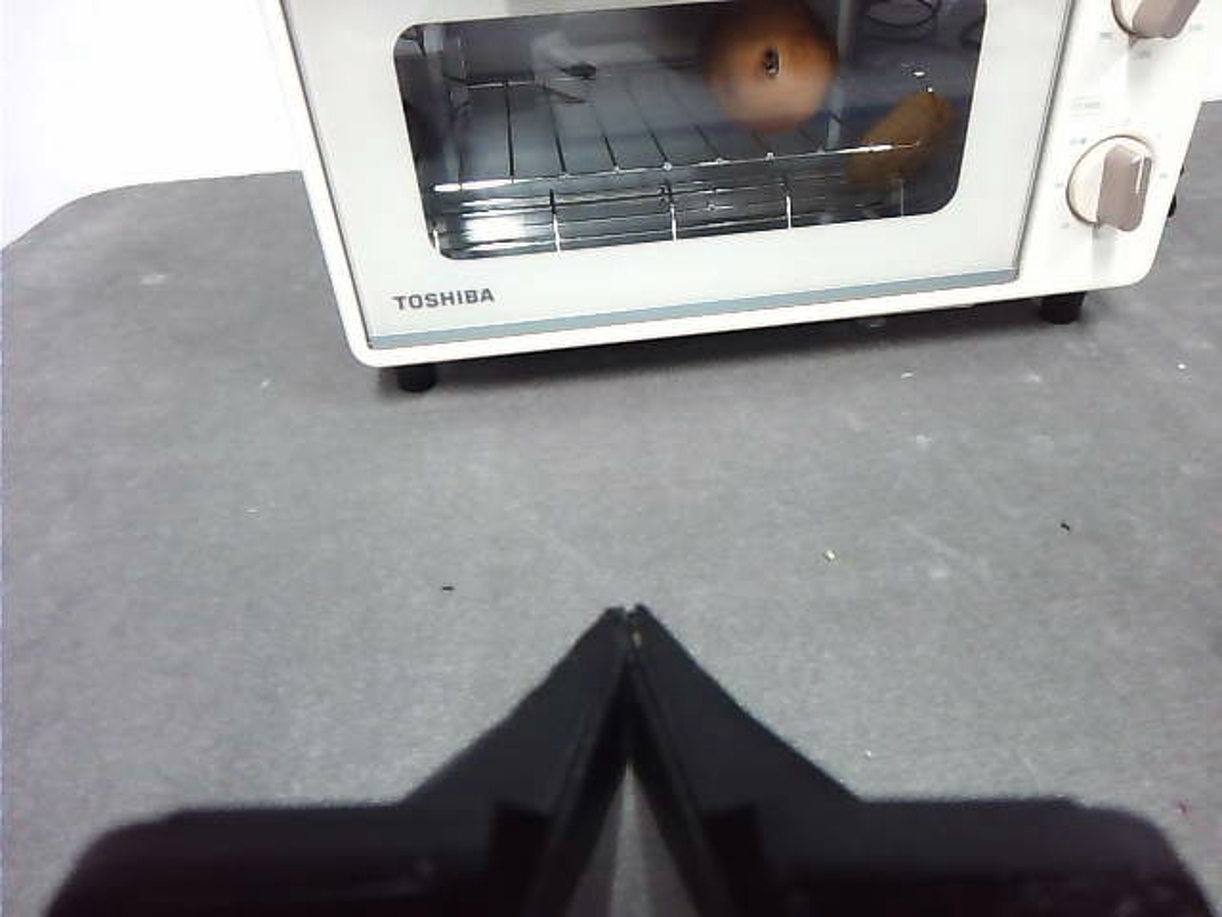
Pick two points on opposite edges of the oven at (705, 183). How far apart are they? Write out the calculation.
Real span ≈ 35.4 cm
Endpoints: (308, 183), (1175, 183)
Span in pixels = 1175 - 308 = 867 px
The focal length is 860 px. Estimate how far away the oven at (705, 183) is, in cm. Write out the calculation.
Depth = focal length · real span / span in pixels = 860 · 35.4 / 867 = 35.1 cm
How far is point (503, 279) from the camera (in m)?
0.368
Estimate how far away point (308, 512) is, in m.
0.339
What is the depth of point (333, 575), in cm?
30.8
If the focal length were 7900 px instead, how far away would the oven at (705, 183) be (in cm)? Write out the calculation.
Depth = focal length · real span / span in pixels = 7900 · 35.4 / 867 = 322.6 cm
